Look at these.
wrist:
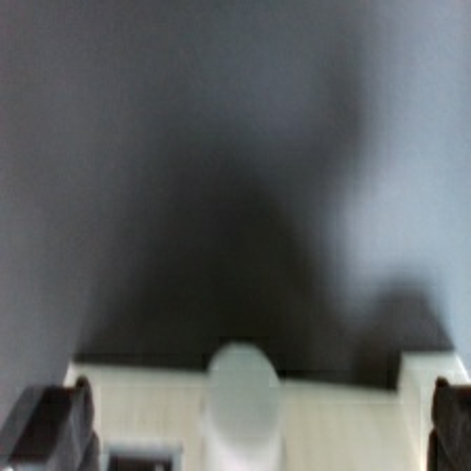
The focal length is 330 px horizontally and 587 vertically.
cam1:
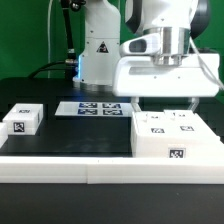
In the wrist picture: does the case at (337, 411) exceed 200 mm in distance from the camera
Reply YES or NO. NO.
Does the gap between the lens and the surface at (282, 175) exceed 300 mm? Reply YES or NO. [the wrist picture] NO.
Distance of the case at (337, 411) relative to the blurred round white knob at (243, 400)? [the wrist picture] 53 mm.
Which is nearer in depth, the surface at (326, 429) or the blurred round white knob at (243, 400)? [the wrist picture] The blurred round white knob at (243, 400).
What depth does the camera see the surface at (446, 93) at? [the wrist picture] 96 mm.
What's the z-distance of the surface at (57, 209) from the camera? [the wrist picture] 105 mm.
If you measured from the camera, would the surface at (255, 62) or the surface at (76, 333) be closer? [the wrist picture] The surface at (255, 62).
